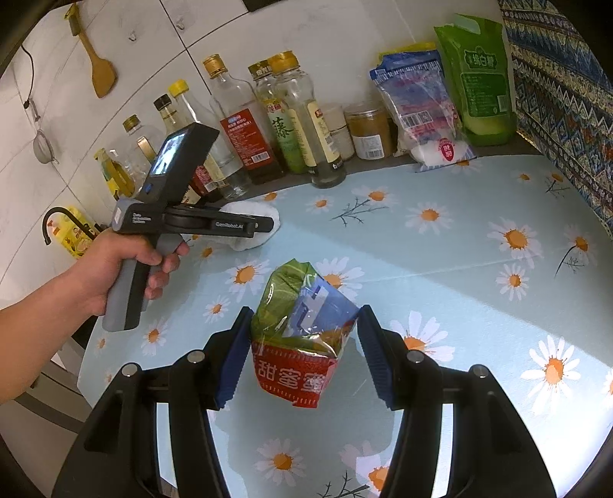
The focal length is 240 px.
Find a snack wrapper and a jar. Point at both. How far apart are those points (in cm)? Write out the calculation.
Snack wrapper: pixel (303, 322), depth ≈ 10.5 cm
Jar: pixel (367, 118), depth ≈ 29.2 cm
Difference in the image plane ≈ 24.6 cm
Depth difference = 29.2 - 10.5 = 18.7 cm
Straight-line distance = √(difference in the image plane² + depth difference²) = √(24.6² + 18.7²) = 30.9 cm
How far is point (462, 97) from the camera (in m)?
0.23
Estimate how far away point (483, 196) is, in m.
0.21
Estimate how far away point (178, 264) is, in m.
0.22
